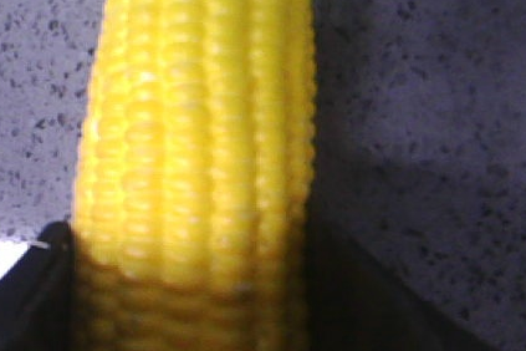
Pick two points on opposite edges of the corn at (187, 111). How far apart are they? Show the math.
Actual size ≈ 4.2 cm
Edge pixels: (88, 111), (313, 112)
Apparent size = √((313 − 88)² + (112 − 111)²) = 225 px
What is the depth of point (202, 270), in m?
0.095
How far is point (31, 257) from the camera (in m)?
0.098
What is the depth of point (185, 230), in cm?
9.6
